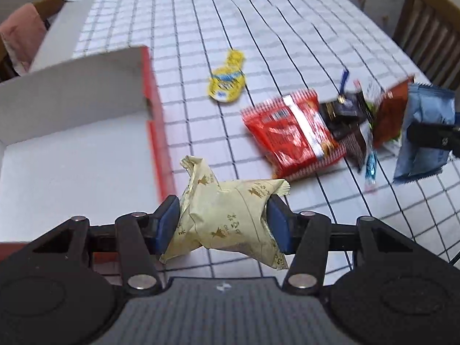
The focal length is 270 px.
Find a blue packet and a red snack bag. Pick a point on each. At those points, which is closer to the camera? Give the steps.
Blue packet: pixel (429, 104), depth: about 14.9 cm
Red snack bag: pixel (287, 125), depth: about 30.3 cm
Depths: 14.9 < 30.3
Closer to the camera: blue packet
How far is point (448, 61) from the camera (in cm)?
76.6
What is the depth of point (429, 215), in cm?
26.3
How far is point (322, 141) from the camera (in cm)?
28.7
